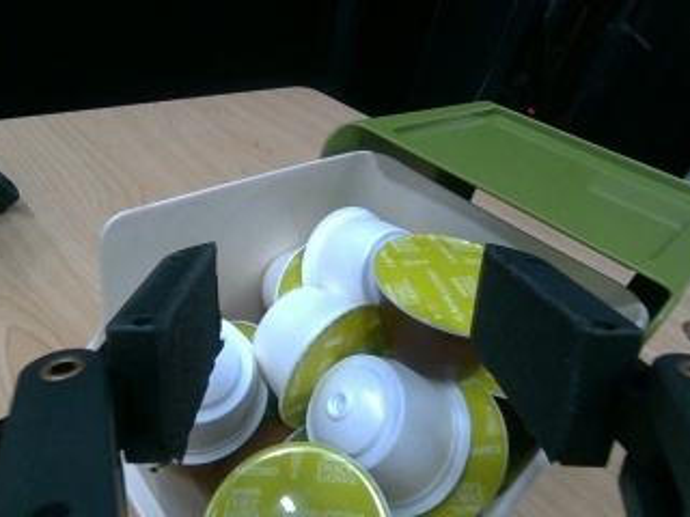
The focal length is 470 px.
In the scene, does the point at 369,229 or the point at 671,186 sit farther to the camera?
the point at 671,186

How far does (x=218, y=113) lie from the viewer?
52.8 centimetres

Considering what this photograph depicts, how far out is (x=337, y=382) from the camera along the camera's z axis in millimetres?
145

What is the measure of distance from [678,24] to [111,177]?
6.109ft

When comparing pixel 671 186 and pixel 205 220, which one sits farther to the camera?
pixel 671 186

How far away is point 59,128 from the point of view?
16.45 inches

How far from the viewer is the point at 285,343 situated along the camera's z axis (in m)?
0.15

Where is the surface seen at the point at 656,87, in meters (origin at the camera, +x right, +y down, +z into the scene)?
(1.036, -0.574, 1.665)

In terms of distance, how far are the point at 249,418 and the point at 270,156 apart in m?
0.35

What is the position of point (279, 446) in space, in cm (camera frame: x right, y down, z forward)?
(-1.9, 5.5, 13.6)

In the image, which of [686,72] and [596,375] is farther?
[686,72]

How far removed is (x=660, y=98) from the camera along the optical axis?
1666 mm

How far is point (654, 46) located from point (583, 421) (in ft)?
6.50

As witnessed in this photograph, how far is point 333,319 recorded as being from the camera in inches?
5.89

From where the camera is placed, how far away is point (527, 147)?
248 millimetres

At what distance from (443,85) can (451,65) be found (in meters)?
0.06

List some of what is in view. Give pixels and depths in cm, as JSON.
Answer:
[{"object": "lid", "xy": [535, 166], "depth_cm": 22.5}, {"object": "box", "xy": [223, 220], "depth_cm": 17.9}, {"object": "capsules", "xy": [384, 414], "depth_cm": 13.5}]

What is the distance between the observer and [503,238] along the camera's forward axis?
19.3 cm
